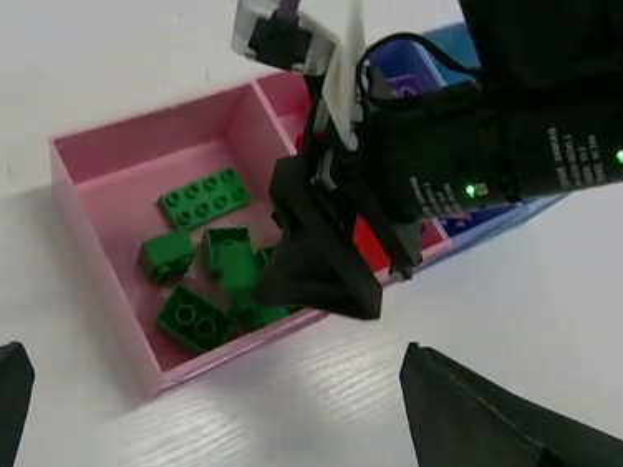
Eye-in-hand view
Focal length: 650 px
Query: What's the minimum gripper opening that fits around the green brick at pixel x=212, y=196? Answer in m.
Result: 0.032 m.
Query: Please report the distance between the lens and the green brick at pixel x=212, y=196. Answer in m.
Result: 0.480 m.
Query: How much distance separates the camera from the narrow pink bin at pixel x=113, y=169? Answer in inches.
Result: 18.6 in.
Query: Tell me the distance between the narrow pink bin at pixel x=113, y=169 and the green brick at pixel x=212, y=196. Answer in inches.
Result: 2.9 in.
